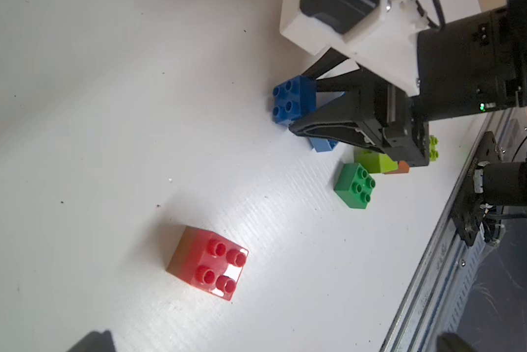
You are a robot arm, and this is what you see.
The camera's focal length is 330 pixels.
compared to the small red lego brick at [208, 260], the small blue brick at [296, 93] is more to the right in this shot.
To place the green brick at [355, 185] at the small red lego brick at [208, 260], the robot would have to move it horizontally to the left in the image.
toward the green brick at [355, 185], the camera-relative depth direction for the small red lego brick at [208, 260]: farther
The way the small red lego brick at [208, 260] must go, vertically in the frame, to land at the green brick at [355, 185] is up.
